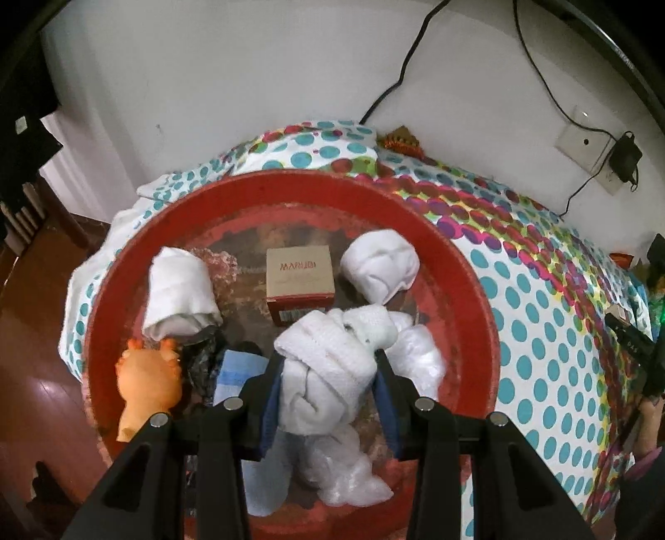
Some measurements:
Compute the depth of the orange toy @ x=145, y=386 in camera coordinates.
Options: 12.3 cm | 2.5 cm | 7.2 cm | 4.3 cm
12.3 cm
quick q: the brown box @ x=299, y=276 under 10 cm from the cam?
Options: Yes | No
No
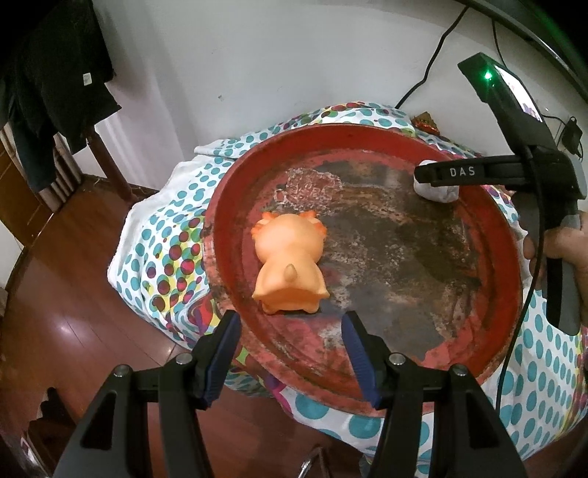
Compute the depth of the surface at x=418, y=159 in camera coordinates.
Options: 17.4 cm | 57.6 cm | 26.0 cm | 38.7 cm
26.0 cm
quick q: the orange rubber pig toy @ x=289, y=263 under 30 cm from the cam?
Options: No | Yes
Yes
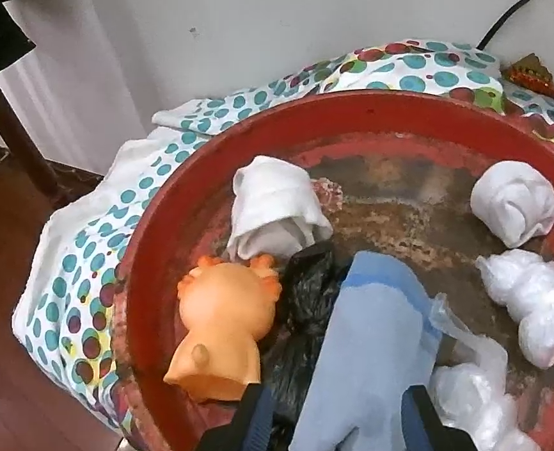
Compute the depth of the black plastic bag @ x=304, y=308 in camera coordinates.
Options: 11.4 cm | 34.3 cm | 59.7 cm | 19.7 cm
19.7 cm
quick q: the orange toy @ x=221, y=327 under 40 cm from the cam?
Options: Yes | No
Yes
